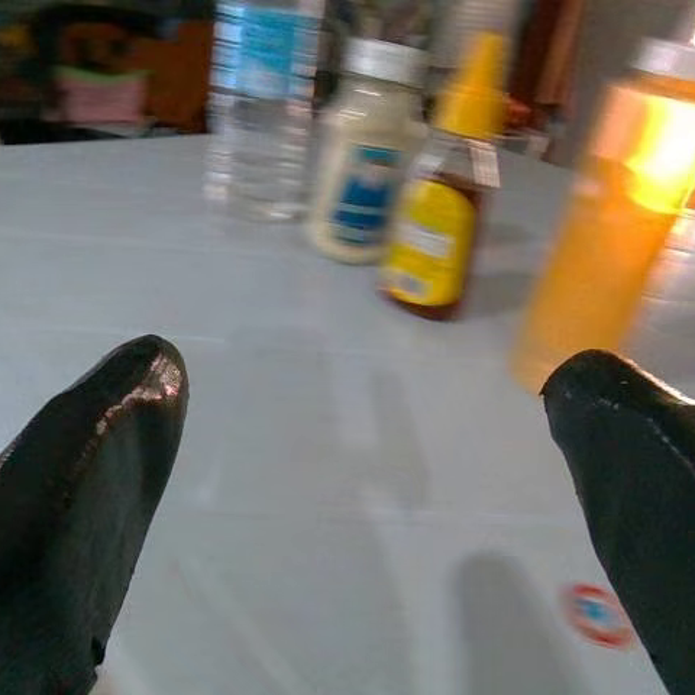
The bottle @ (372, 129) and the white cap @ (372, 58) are 0.042 m apart.
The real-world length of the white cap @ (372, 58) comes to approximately 0.051 m.
